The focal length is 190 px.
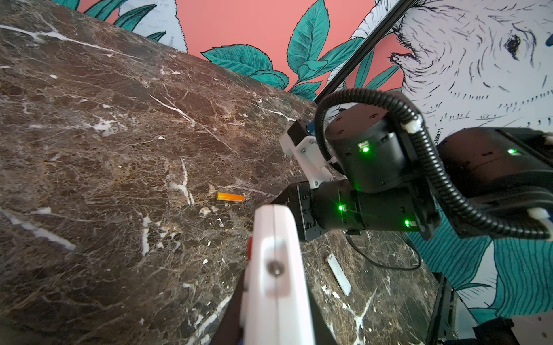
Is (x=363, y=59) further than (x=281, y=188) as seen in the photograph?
Yes

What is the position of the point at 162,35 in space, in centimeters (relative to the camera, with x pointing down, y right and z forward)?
(-28.0, -24.9, 44.4)

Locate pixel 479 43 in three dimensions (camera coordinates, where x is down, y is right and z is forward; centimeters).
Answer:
(-32.2, 58.7, 54.3)

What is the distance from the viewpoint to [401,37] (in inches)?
26.61

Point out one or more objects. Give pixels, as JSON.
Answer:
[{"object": "remote control", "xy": [275, 269]}]

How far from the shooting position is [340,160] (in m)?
0.168

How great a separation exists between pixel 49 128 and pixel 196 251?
20.3cm

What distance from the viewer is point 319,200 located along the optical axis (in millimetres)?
235

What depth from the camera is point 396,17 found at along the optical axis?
67.4 centimetres

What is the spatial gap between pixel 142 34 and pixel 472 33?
873 millimetres

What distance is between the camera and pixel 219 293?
0.217m

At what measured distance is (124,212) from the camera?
0.207 metres

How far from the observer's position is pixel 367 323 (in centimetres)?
32.1

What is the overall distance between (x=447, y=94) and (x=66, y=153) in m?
0.873

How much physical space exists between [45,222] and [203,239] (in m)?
0.139

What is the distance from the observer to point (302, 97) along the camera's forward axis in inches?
30.31

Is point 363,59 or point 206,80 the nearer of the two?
point 206,80
